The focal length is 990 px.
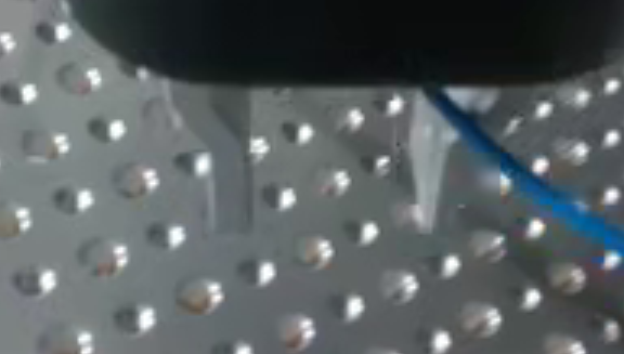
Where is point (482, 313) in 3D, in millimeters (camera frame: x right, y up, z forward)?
(37, -30, 217)

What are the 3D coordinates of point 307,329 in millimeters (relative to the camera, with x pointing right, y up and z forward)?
(-1, -31, 198)

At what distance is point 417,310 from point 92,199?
0.236 feet

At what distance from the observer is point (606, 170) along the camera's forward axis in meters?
0.258

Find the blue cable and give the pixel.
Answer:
(619, 238)

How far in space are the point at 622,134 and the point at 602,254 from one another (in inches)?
1.72

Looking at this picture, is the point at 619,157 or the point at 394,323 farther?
the point at 619,157

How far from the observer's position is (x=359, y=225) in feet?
0.715

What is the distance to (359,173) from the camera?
22.7 centimetres

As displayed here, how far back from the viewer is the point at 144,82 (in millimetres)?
220

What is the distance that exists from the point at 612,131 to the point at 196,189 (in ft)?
0.399

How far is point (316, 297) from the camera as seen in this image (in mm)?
203

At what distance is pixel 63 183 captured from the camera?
0.197m

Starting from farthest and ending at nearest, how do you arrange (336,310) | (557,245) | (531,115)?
1. (531,115)
2. (557,245)
3. (336,310)

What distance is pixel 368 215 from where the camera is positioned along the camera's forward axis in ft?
0.725

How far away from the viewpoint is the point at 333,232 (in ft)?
0.704

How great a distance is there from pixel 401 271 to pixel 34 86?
8.9 centimetres
